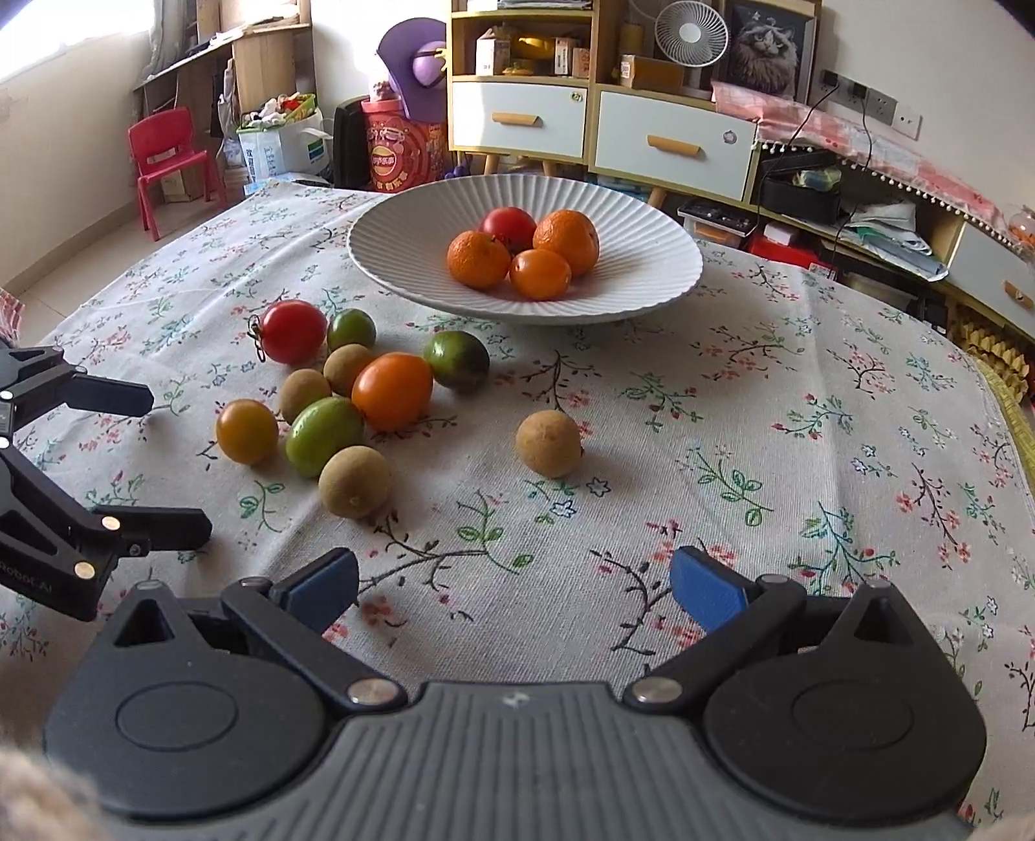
If the photo were a map with north at the top, would the small tan round fruit at (548, 442) be south of the orange fruit at (566, 231)? yes
Is it true that the orange fruit at (566, 231) is closer to the camera than the small tan round fruit at (548, 442)? no
A horizontal line sweeps down the photo from the top edge. Which of the small tan round fruit at (548, 442) or the orange fruit at (566, 231) does it touch first? the orange fruit
